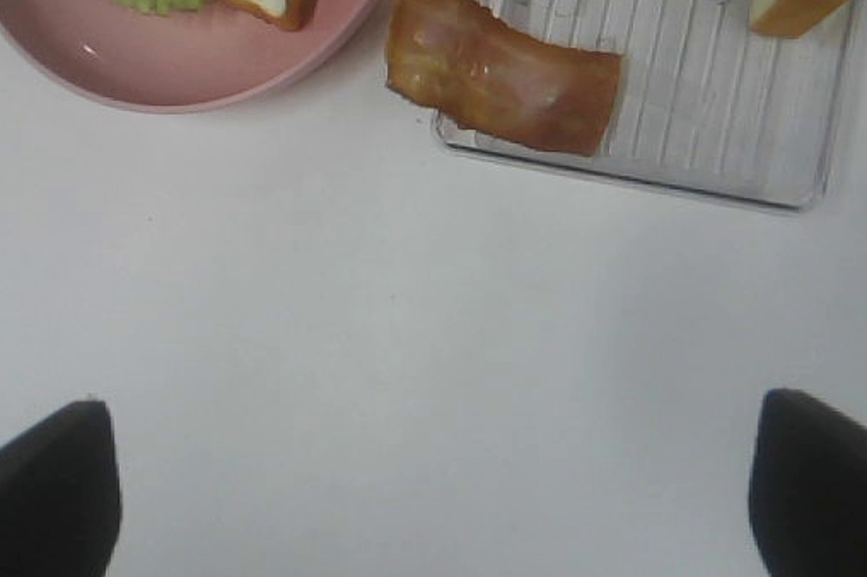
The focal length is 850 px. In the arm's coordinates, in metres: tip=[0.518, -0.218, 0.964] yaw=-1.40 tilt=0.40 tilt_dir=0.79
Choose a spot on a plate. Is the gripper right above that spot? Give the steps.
Plate: at (185, 62)
Where the gripper would land: (551, 289)
Error right in the picture: about -0.160 m
Error up in the picture: about 0.096 m
Picture right, in the arm's axes = (cos(yaw), sin(yaw)) = (cos(-1.40), sin(-1.40)) = (0.170, -0.985)
Picture up, in the arm's axes = (-sin(yaw), cos(yaw)) = (0.985, 0.170)
Move = error right * picture right + error up * picture up = -0.160 * (0.170, -0.985) + 0.096 * (0.985, 0.170) = (0.067, 0.174) m
Goal = tip + move = (0.518, -0.218) + (0.067, 0.174) = (0.585, -0.044) m
Length of the move = sqrt(0.067^2 + 0.174^2) = 0.186 m
Lined up (within 0.02 m)? 0.186 >= 0.02, so no
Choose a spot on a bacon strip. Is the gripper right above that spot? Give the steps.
Bacon strip: at (507, 86)
Where the gripper would land: (551, 289)
Error right in the picture: about -0.018 m
Error up in the picture: about 0.082 m
Picture right, in the arm's axes = (cos(yaw), sin(yaw)) = (cos(-1.40), sin(-1.40)) = (0.170, -0.985)
Picture up, in the arm's axes = (-sin(yaw), cos(yaw)) = (0.985, 0.170)
Move = error right * picture right + error up * picture up = -0.018 * (0.170, -0.985) + 0.082 * (0.985, 0.170) = (0.078, 0.032) m
Goal = tip + move = (0.518, -0.218) + (0.078, 0.032) = (0.596, -0.186) m
Length of the move = sqrt(0.078^2 + 0.032^2) = 0.084 m
Lined up (within 0.02 m)? 0.084 >= 0.02, so no
